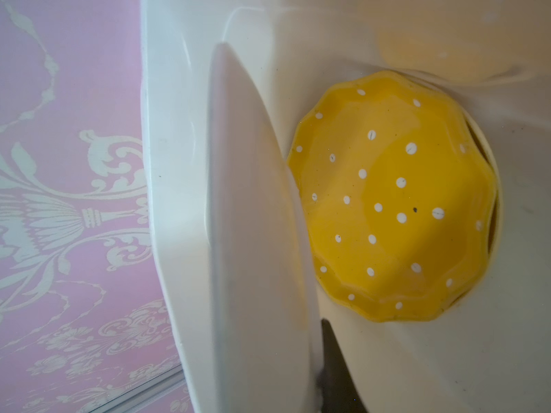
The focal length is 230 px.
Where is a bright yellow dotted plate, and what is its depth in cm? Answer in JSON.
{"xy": [394, 196], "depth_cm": 18.6}
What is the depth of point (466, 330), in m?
0.184
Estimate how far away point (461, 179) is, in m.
0.152
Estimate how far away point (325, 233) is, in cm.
24.5
